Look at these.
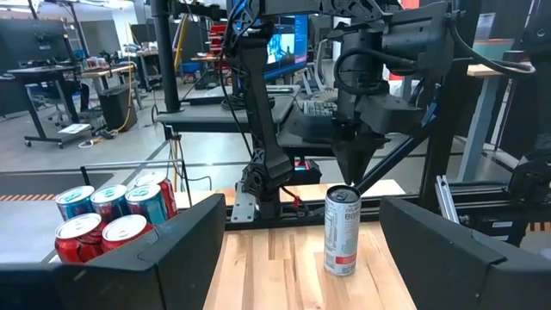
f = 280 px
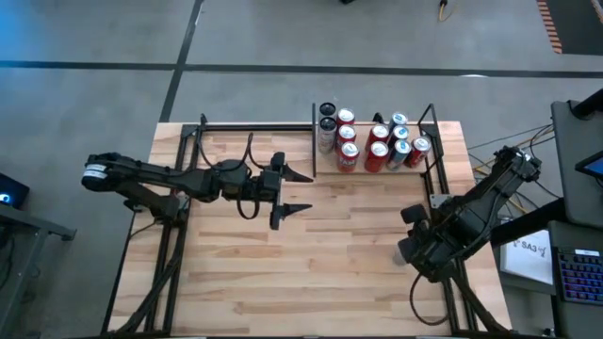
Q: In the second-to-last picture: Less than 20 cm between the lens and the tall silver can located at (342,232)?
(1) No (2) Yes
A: 1
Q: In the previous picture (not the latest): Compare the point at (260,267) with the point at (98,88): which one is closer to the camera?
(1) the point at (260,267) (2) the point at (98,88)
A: 1
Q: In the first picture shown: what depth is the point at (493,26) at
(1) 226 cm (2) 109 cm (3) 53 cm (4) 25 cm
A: 1
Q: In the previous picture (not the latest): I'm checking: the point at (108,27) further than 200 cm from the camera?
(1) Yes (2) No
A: 1
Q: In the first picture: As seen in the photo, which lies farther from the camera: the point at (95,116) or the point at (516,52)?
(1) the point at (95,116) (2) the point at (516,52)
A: 1
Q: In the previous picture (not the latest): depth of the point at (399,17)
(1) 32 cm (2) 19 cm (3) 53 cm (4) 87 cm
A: 1
